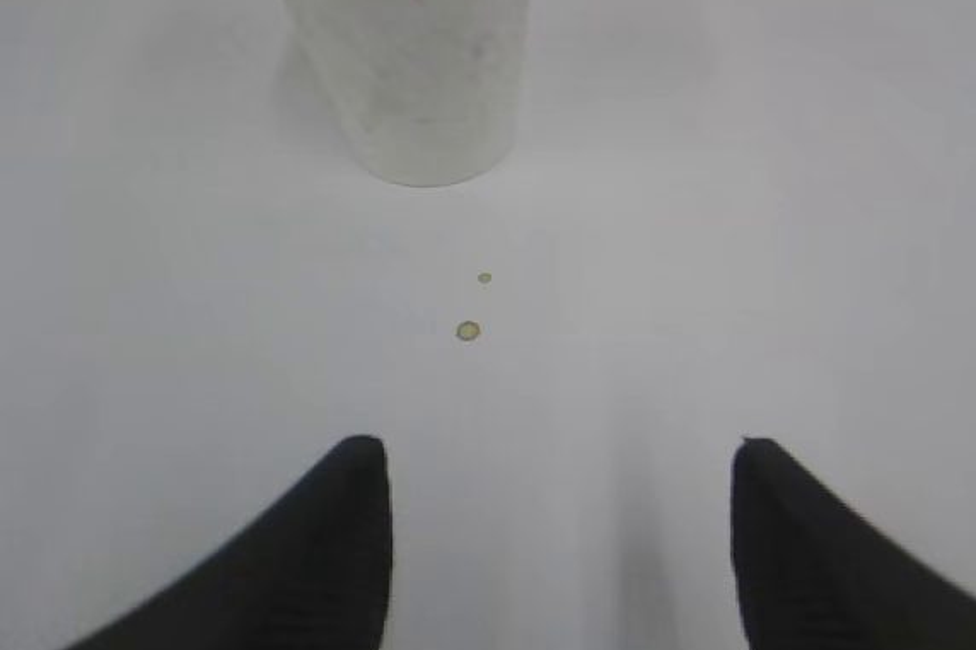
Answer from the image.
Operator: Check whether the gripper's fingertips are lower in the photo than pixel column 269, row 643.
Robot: no
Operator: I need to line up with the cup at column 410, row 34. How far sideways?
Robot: 3.6 cm to the left
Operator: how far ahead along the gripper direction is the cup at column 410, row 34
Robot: approx. 10.8 cm
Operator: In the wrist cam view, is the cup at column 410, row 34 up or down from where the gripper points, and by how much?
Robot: 5.5 cm up
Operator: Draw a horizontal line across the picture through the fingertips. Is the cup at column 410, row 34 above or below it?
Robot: above
